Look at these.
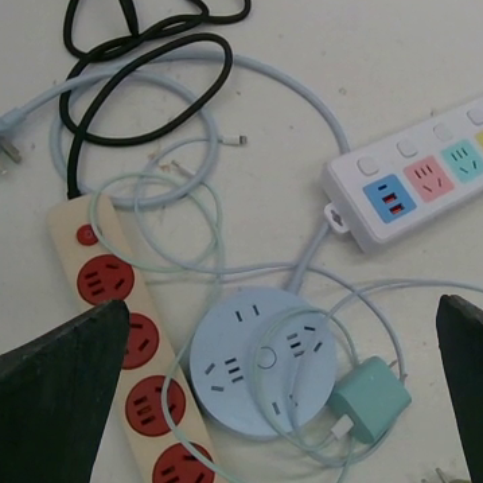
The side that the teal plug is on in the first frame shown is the right.
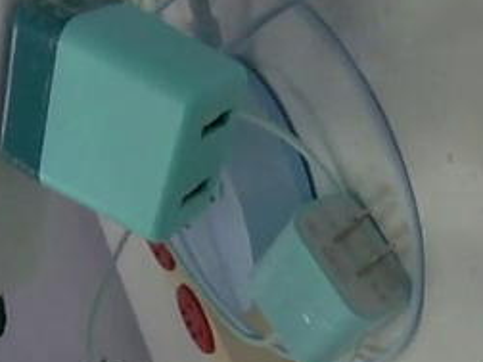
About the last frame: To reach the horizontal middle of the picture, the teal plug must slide right.
